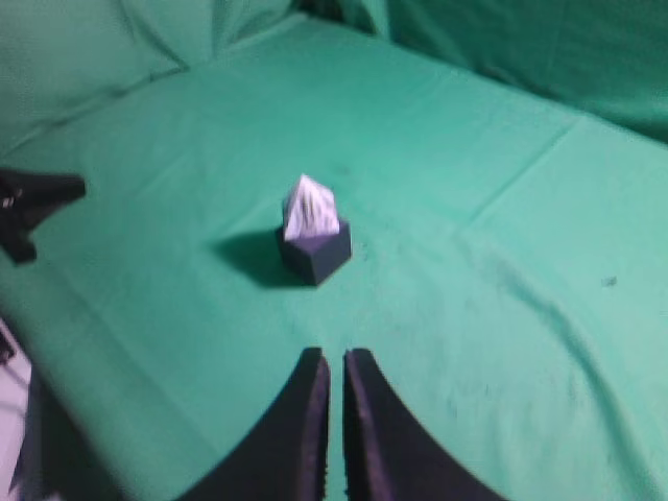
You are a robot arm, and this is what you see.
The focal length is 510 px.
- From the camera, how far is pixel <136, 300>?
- Approx. 23.4 in.
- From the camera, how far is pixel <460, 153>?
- Approx. 29.1 in.
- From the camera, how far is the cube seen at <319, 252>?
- Approx. 21.4 in.
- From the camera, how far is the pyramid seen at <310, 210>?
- Approx. 21.5 in.
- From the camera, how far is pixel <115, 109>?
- Approx. 36.0 in.
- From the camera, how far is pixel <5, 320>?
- Approx. 23.6 in.
